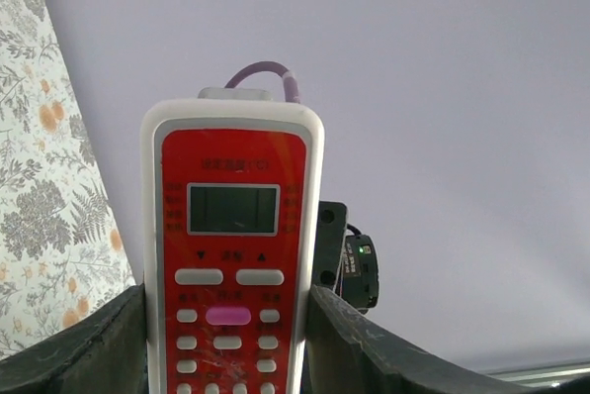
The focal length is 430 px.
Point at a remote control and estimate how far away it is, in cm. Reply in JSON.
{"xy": [230, 148], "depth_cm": 12.0}
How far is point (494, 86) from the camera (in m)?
0.67
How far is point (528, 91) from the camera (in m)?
0.67
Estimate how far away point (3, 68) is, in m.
0.55
